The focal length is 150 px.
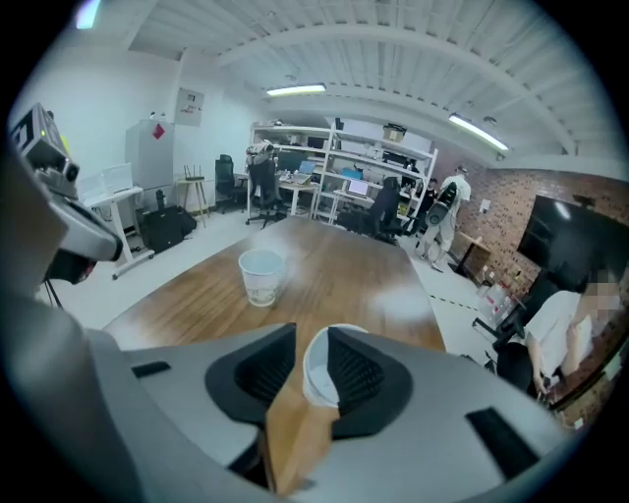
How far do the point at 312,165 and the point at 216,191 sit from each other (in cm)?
197.7

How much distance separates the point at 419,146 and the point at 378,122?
2.418m

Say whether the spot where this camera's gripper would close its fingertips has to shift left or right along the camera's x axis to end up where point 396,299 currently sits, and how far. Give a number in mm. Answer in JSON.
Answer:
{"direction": "right", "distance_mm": 219}

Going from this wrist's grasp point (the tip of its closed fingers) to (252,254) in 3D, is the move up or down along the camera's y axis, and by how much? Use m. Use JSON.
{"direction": "up", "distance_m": 0.042}

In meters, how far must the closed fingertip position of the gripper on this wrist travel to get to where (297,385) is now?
0.139

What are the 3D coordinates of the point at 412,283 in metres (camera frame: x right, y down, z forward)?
(0.312, 0.110, 0.412)

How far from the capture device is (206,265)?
1.035 feet

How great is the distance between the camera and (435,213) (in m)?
2.033

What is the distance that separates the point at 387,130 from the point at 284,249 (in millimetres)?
3083

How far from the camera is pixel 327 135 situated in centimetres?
271.6

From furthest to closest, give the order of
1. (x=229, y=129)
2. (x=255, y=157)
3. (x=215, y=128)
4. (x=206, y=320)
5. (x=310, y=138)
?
1. (x=310, y=138)
2. (x=229, y=129)
3. (x=215, y=128)
4. (x=255, y=157)
5. (x=206, y=320)

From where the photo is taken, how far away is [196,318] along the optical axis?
200 mm

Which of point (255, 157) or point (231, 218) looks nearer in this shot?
point (255, 157)

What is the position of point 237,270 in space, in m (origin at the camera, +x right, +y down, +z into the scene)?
(-0.182, 0.052, 0.328)

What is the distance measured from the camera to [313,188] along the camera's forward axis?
2.509 metres

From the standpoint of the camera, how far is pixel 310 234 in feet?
1.947

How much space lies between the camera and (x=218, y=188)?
2.525 metres

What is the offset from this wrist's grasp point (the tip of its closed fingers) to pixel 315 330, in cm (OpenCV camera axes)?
(1.1, 8.9, 13.1)

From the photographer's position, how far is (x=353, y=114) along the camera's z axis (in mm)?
2497

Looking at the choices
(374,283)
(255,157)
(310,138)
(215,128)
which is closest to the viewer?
(374,283)

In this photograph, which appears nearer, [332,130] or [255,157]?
[255,157]

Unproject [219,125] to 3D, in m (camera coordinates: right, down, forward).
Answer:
(-1.721, -2.267, 1.961)

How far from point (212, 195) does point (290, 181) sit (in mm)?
1639

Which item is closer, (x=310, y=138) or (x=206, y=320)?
(x=206, y=320)

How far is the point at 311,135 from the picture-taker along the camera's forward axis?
2.872 metres

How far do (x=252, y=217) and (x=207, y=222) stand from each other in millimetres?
783

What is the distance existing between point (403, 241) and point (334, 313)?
3.569m
